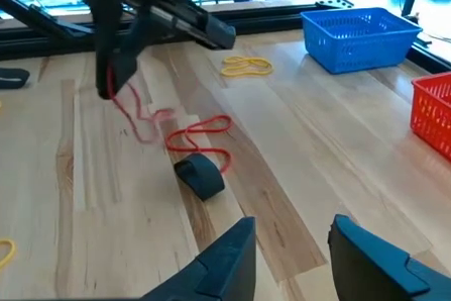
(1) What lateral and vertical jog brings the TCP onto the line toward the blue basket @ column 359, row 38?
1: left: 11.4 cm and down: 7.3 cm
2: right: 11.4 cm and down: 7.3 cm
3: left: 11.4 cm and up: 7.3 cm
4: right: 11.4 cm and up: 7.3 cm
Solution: 4
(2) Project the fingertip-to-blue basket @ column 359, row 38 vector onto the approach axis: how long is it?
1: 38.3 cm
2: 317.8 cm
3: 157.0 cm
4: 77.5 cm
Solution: 1
